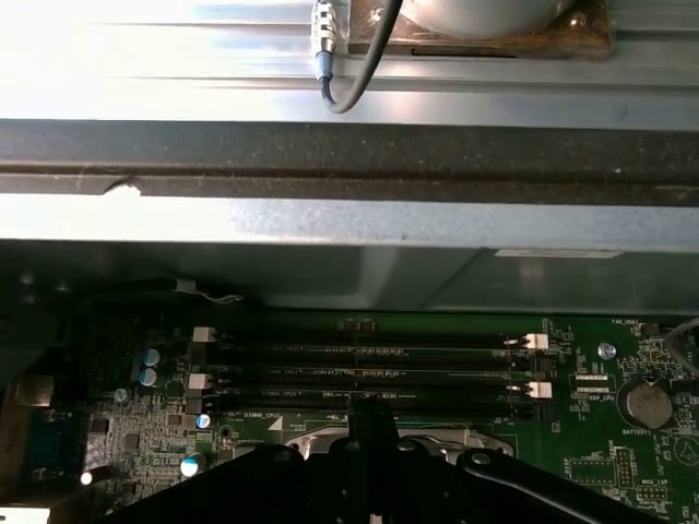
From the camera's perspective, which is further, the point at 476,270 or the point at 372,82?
the point at 372,82

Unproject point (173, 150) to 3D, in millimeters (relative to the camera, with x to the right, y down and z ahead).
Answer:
(-26, -18, 64)

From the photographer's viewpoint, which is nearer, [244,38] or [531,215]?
[531,215]

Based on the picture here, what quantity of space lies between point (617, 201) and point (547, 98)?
9.17 inches

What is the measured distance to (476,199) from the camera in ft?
0.208

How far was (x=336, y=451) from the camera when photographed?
11.1cm

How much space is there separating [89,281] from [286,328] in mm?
87

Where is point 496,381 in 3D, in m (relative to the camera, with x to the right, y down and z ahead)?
(0.069, 0.052, 0.200)

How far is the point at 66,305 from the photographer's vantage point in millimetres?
169

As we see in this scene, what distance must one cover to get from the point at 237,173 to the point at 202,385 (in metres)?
0.146

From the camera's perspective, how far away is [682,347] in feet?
0.677

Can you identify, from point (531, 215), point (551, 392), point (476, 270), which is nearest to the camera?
point (531, 215)

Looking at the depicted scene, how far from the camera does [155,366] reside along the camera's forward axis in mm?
202

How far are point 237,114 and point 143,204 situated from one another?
0.712 feet

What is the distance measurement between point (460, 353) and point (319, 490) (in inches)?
4.97

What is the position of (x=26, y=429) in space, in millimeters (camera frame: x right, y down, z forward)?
(-140, 69, 186)

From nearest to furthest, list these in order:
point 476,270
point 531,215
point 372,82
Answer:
point 531,215
point 476,270
point 372,82

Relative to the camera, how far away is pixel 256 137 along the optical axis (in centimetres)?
6.4

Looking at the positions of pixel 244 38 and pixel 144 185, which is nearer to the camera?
pixel 144 185

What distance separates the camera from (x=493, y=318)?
0.208 meters

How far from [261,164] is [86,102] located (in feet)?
0.859

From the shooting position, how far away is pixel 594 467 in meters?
0.195

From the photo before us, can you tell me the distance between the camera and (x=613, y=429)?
0.198m
